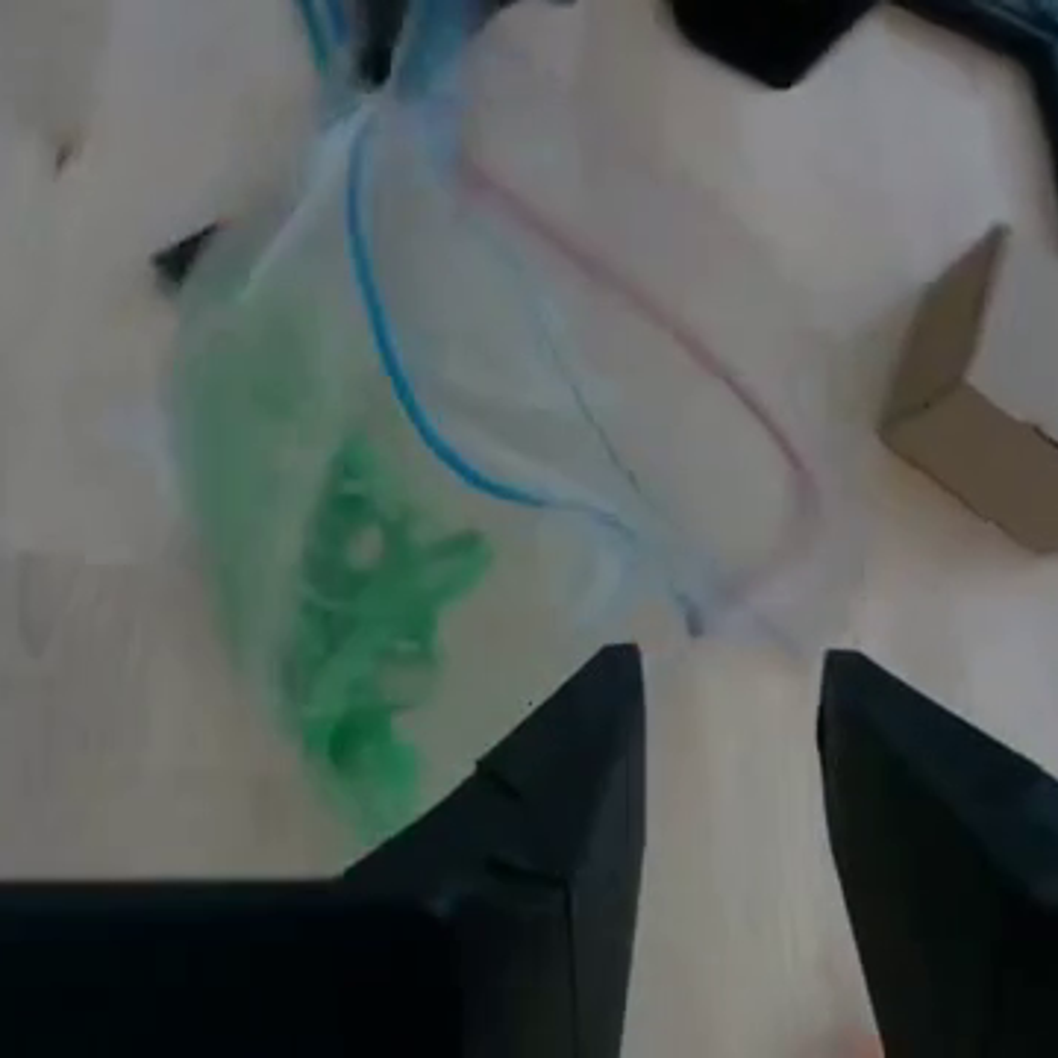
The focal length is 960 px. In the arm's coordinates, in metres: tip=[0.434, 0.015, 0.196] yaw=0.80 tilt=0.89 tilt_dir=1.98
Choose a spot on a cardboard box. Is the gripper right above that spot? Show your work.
Cardboard box: pixel (1021, 421)
Going straight down, the gripper lands at: (373, 865)
Gap right in the picture ≈ 0.222 m
Gap up in the picture ≈ 0.174 m
Picture right, in the arm's axes = (cos(yaw), sin(yaw)) = (cos(0.80), sin(0.80)) = (0.697, 0.717)
Picture up, in the arm's axes = (-sin(yaw), cos(yaw)) = (-0.717, 0.697)
Move = gap right × picture right + gap up × picture up = 0.222 × (0.697, 0.717) + 0.174 × (-0.717, 0.697) = (0.030, 0.280) m
Goal = tip + move = (0.434, 0.015) + (0.030, 0.280) = (0.464, 0.295) m
Distance to move = √(0.030² + 0.280²) = 0.282 m
Lined up (within 0.02 m)? 0.282 ≥ 0.02, so no
